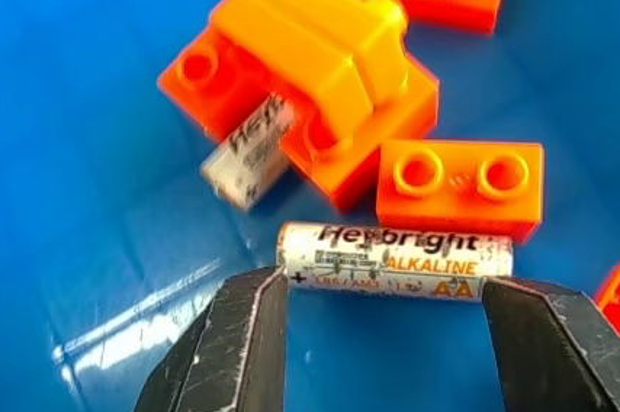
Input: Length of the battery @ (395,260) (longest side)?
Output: close to 0.049 m
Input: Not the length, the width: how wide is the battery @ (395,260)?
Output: It's about 0.014 m across.
